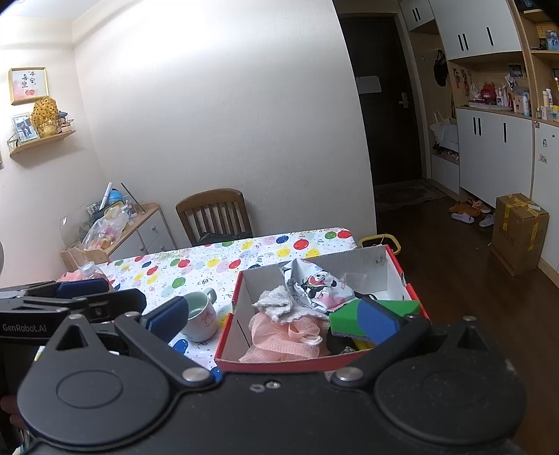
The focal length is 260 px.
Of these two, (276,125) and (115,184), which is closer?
(276,125)

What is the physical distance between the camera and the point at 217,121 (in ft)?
4.038

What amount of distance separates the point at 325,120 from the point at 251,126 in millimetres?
379

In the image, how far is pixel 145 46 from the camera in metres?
1.021

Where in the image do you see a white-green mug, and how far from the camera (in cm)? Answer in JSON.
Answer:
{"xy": [201, 315], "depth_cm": 43.1}

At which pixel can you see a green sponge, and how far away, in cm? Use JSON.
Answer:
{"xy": [345, 320], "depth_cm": 29.1}

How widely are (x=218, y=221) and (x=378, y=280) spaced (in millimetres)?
1156

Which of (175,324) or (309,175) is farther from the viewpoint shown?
(309,175)

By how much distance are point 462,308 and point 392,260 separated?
114.6 cm

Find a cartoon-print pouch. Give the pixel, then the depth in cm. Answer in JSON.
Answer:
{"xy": [318, 284], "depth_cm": 37.1}

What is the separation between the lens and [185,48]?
104.2cm

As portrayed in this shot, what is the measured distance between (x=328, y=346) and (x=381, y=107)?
284.3 cm

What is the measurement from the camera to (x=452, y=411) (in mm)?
39

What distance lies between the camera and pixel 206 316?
44.0cm

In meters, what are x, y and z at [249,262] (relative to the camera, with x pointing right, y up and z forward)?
(-0.066, -0.061, 0.685)

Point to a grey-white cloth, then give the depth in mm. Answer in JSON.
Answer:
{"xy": [276, 301], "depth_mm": 332}

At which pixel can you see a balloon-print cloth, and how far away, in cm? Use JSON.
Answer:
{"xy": [210, 263], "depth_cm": 73.3}

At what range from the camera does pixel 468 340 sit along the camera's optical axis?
7.4 centimetres

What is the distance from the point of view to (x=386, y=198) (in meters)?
2.494

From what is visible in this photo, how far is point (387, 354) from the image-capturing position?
2.75 inches

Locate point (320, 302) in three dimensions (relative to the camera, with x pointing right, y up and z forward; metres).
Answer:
(0.062, -0.084, 0.338)

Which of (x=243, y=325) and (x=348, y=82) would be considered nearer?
(x=243, y=325)

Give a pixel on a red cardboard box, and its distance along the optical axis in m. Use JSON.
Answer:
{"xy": [231, 336], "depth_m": 0.344}
